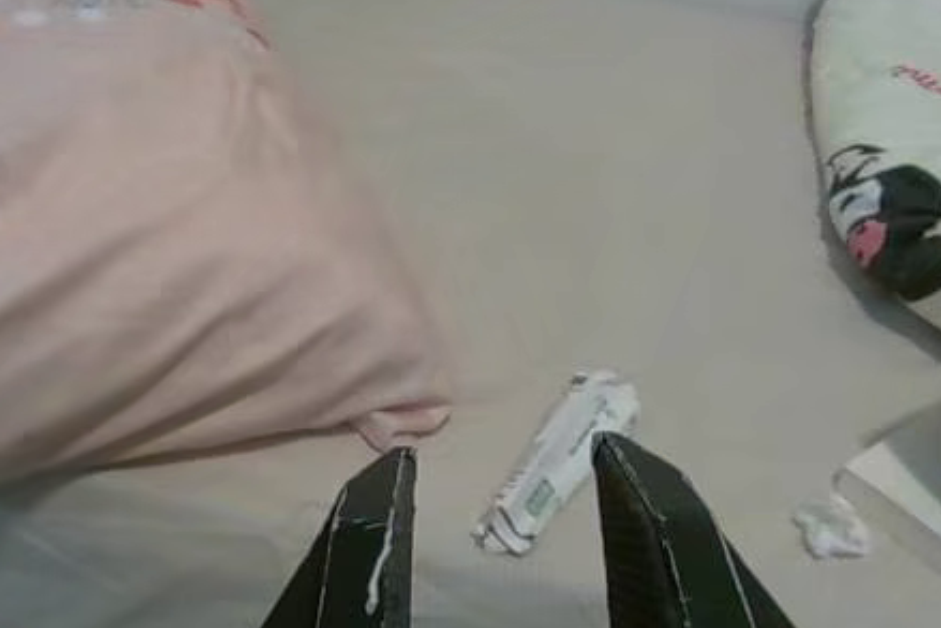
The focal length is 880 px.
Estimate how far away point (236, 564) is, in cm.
47.3
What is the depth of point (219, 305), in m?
0.452
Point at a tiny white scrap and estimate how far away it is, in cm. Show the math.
Location: (830, 526)
Edges: (803, 539), (862, 521)
Size in the image = sqrt((862 - 803)^2 + (539 - 521)^2) = 62 px
True size: about 3.3 cm
Depth = focal length * true size / size in the image = 880 * 3.3 / 62 = 46.8 cm
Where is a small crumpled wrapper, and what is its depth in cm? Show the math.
Location: (554, 459)
Edges: (531, 448), (582, 483)
Size in the image = sqrt((582 - 531)^2 + (483 - 448)^2) = 62 px
True size: about 3.3 cm
Depth = focal length * true size / size in the image = 880 * 3.3 / 62 = 46.8 cm
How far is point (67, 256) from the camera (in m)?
0.436
